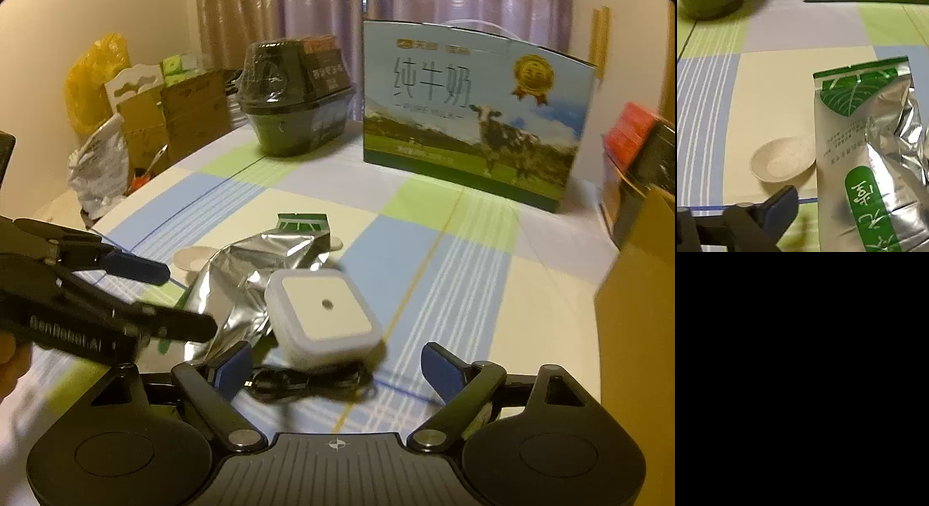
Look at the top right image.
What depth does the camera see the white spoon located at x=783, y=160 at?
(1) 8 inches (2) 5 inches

(1)

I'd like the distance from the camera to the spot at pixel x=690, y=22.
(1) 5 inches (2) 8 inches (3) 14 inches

(3)

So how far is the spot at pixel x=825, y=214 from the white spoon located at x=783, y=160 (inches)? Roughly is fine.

2 inches.

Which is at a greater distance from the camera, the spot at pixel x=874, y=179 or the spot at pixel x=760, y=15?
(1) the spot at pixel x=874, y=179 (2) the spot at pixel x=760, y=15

(2)

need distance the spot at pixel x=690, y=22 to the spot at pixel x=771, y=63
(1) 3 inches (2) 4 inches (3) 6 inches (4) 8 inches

(3)

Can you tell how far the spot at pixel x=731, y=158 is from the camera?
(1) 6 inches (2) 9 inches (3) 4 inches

(2)

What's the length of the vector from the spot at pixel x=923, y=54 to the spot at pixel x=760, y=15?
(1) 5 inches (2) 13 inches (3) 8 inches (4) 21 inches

(3)

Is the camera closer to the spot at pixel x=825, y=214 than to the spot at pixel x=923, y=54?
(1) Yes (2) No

(1)

